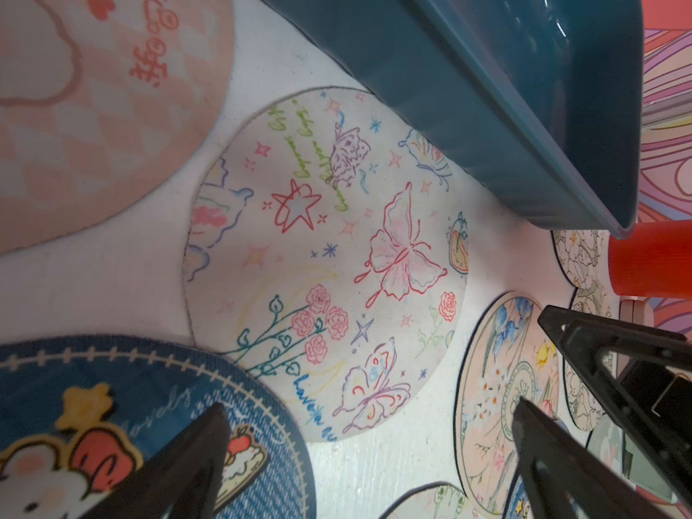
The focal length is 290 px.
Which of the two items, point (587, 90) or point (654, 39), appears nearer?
point (587, 90)

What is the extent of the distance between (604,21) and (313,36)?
0.346 meters

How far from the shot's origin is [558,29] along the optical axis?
0.934ft

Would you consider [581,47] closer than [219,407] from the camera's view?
No

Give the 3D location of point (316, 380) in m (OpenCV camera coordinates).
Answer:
(-0.014, 0.056, 0.145)

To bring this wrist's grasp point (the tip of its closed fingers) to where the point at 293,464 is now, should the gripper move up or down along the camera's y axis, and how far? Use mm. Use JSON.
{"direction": "down", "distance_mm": 39}

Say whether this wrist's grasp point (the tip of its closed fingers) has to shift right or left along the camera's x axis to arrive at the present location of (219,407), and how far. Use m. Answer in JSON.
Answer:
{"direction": "left", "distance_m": 0.047}

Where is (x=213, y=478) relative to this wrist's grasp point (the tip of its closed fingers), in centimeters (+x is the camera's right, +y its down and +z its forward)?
(-4.7, 1.3, -0.5)

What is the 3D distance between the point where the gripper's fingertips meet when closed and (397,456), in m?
0.103

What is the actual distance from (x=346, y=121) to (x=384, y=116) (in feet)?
0.094

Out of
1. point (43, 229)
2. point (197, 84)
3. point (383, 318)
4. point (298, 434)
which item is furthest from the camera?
point (383, 318)

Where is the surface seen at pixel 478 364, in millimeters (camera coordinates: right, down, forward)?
(102, 76, 217)

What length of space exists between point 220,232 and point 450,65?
4.36 inches

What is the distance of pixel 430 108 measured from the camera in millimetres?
144

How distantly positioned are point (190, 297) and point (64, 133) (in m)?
0.061

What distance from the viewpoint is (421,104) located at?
144 mm

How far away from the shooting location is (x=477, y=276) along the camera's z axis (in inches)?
8.71

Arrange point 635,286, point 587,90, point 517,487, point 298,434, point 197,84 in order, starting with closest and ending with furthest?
point 197,84, point 298,434, point 517,487, point 587,90, point 635,286

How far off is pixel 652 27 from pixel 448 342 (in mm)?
583

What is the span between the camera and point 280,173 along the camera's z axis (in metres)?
0.136

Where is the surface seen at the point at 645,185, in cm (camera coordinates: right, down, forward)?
(61.7, -14.3, 55.1)

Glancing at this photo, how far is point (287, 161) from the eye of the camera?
0.453 feet

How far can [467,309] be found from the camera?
215 mm

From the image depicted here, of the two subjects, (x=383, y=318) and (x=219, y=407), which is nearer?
(x=219, y=407)

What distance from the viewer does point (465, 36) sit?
0.315ft

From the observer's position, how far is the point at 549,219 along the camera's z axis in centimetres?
23.0

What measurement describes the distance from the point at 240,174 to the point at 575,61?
0.385 m
